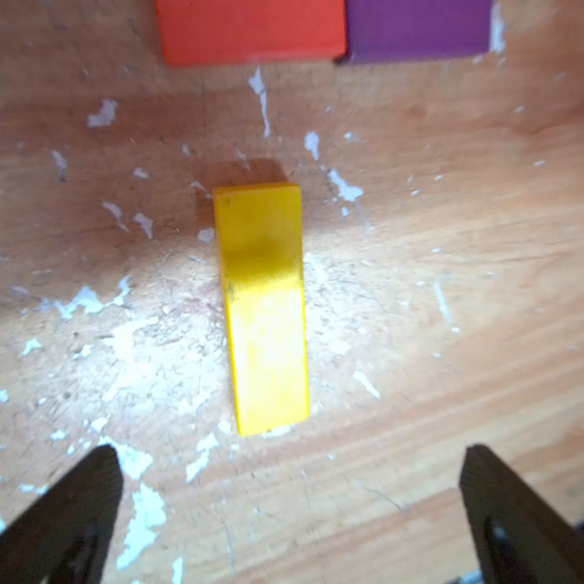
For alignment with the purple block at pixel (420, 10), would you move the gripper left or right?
Pretty sure it's right.
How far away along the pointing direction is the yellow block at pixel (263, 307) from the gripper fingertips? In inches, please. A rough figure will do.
That'd be 2 inches.
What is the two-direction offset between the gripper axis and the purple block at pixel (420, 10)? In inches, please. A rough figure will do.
The gripper should go 2 inches to the right and 4 inches up.
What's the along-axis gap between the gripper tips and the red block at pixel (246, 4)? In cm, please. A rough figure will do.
Looks like 7 centimeters.
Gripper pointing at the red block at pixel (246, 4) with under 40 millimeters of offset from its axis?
no
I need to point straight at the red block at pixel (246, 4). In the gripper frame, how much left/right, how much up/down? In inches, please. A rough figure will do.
The sideways and vertical offset from the gripper's axis to the red block at pixel (246, 4) is 1 inch to the left and 4 inches up.
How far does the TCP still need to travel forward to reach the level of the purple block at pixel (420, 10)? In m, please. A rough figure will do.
0.09 meters.
